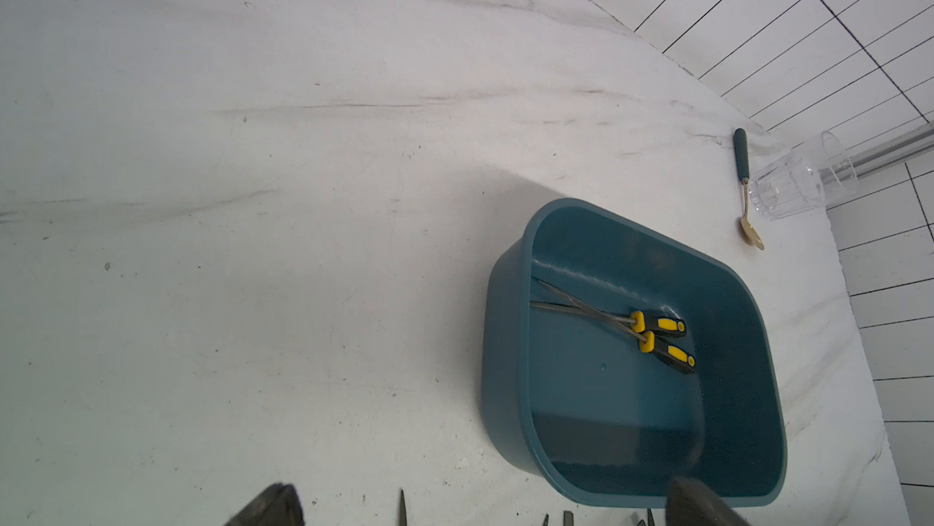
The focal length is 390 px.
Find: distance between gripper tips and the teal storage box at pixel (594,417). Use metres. 0.222 metres in a straight line.
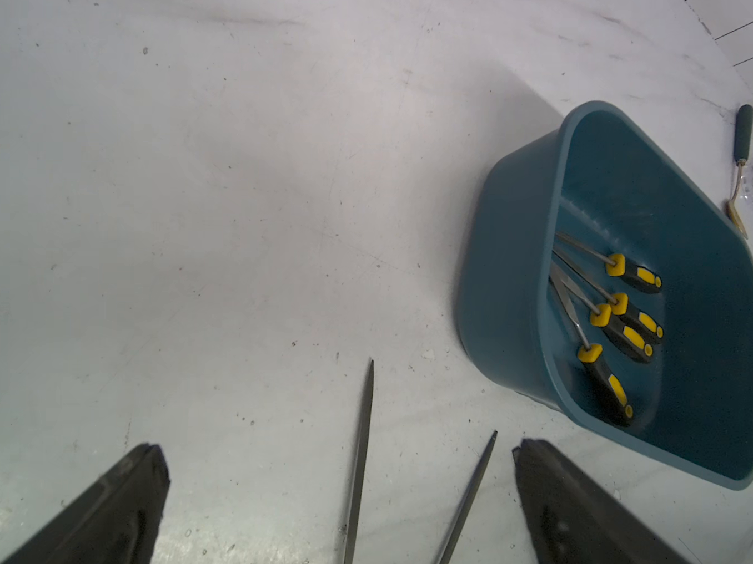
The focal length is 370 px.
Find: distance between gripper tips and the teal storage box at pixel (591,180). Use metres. 0.262 metres in a straight line.
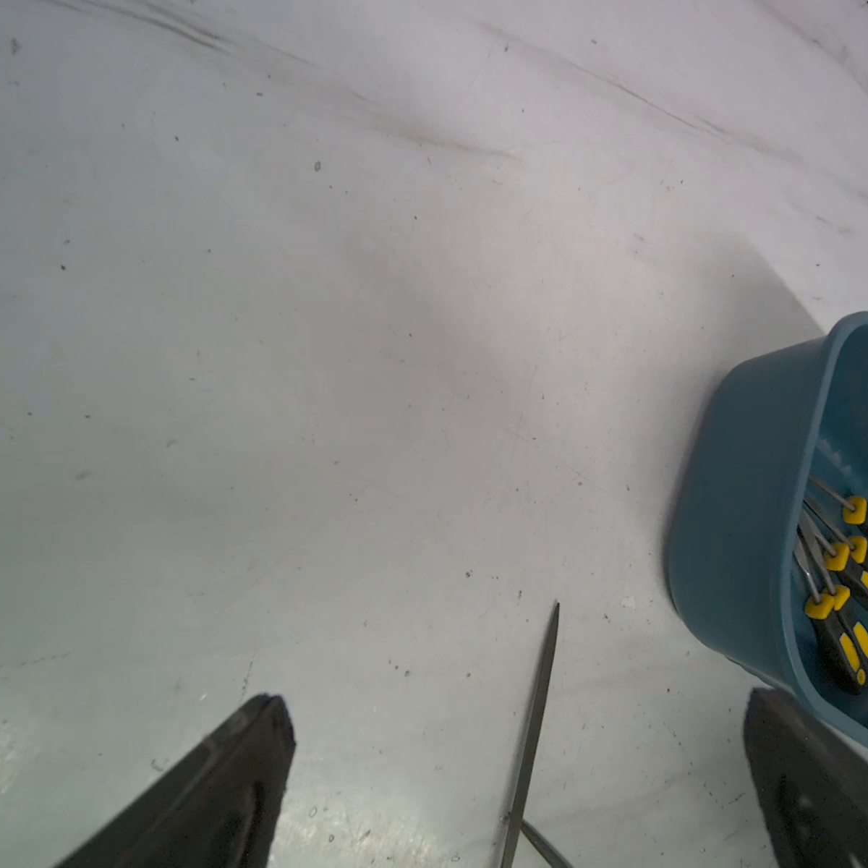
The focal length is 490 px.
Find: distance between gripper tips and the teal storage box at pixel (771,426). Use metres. 0.169 metres in a straight line.
